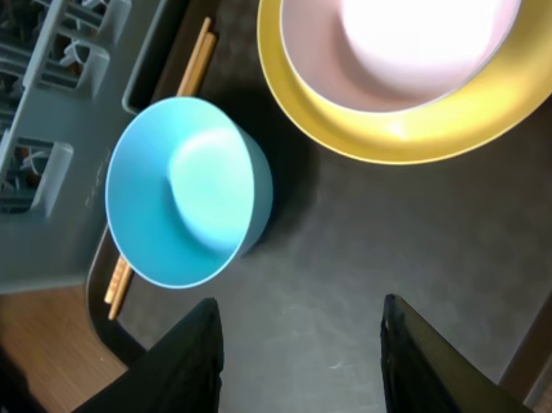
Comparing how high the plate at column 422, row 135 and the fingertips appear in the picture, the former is higher.
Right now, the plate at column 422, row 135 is 6.7 in from the gripper tips.
